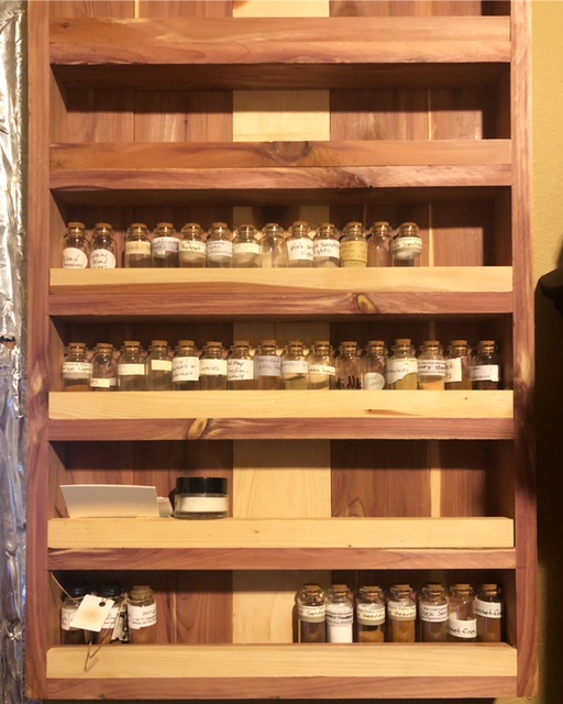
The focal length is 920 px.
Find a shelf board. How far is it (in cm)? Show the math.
Position in the image: (282, 670)
Endpoints: (47, 673), (516, 670)
Apparent size = √((516 - 47)² + (673 - 670)²) = 469 px
Actual size ≈ 36.7 cm
Depth = focal length × actual size / apparent size = 920 × 36.7 / 469 = 72.0 cm
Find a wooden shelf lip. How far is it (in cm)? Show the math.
Position in the image: (278, 558)
Endpoints: (47, 561), (512, 558)
Apparent size = √((512 - 47)² + (561 - 558)²) = 465 px
Actual size ≈ 36.5 cm
Depth = focal length × actual size / apparent size = 920 × 36.5 / 465 = 72.2 cm
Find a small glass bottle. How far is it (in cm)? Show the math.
Position in the image: (311, 614)
Endpoints: (310, 584), (312, 641)
Apparent size = √((312 - 310)² + (641 - 584)²) = 57 px
Actual size ≈ 4.7 cm
Depth = focal length × actual size / apparent size = 920 × 4.7 / 57 = 75.9 cm
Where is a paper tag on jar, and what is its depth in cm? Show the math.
Position in the image: (91, 613)
Endpoints: (73, 627), (110, 598)
Apparent size = √((110 - 73)² + (627 - 598)²) = 47 px
Actual size ≈ 3.7 cm
Depth = focal length × actual size / apparent size = 920 × 3.7 / 47 = 72.4 cm
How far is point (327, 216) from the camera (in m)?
0.80
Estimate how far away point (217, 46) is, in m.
0.75
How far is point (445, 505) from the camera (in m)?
0.78
